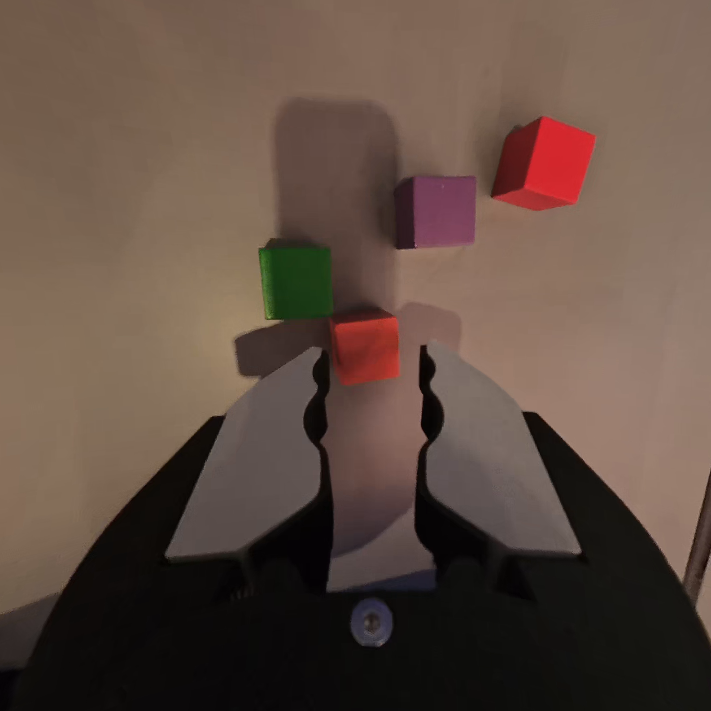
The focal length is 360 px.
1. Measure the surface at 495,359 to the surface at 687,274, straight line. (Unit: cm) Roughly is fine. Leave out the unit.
12
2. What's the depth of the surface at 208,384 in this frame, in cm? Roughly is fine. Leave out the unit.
16
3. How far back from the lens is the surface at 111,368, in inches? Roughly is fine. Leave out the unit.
6
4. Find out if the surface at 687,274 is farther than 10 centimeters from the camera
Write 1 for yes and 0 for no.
1
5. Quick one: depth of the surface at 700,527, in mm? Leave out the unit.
249
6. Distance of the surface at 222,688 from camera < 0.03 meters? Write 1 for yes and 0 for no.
0
